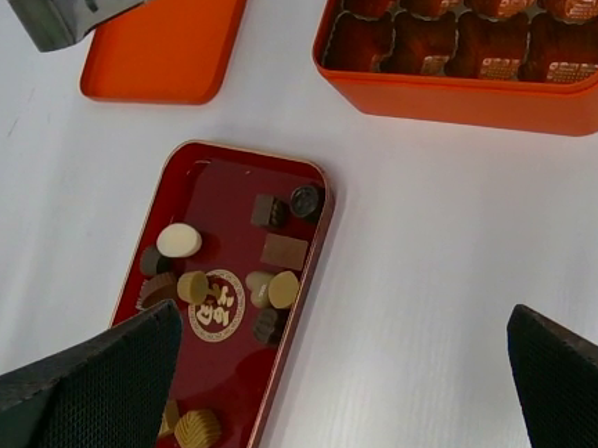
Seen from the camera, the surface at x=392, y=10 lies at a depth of 33.6 cm.
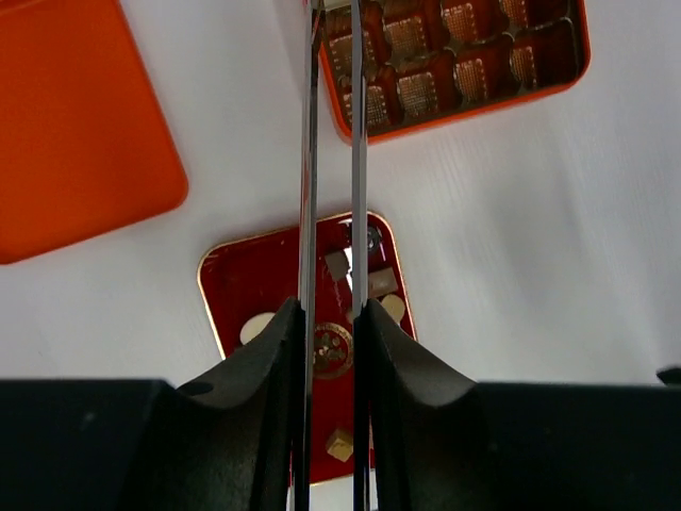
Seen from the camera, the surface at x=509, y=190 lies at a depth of 35.8 cm.
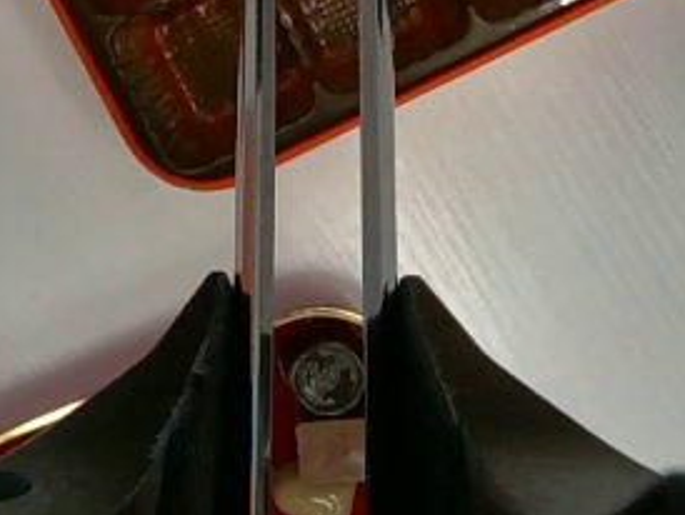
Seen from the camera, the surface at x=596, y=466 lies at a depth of 8.1 cm.
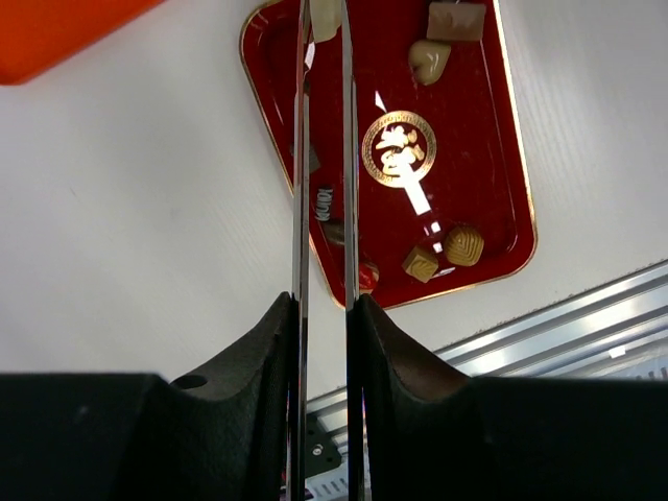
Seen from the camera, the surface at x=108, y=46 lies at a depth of 29.2 cm.
